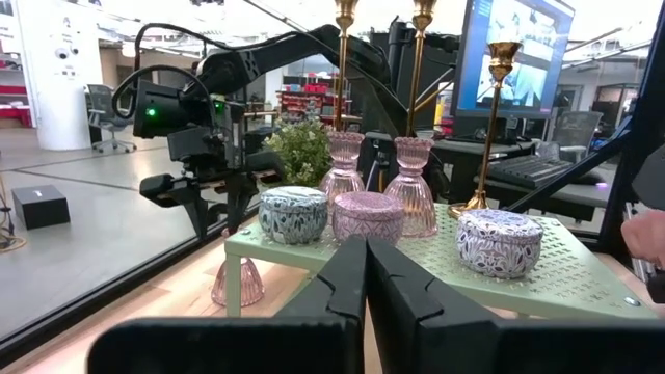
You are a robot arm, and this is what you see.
please estimate depth for the round patterned tin at pixel x=294, y=206
Round it. Tell me briefly. Answer: The round patterned tin at pixel x=294, y=206 sits about 31 centimeters away.
The round patterned tin at pixel x=294, y=206 less wide than 5 centimeters? Answer: No.
From where this photo was taken, how far away is the lavender patterned holder at pixel x=500, y=235? Round it. Tell me briefly. Answer: 27 centimeters or so.
